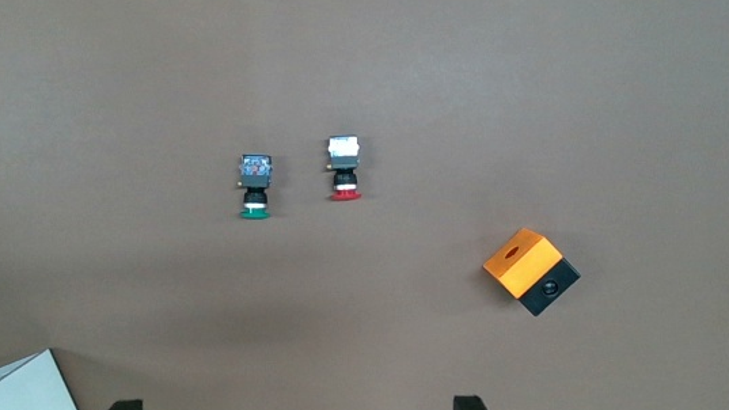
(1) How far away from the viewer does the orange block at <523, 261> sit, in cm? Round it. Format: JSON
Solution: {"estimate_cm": 60}
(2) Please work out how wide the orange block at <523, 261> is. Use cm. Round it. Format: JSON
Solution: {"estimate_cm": 7}
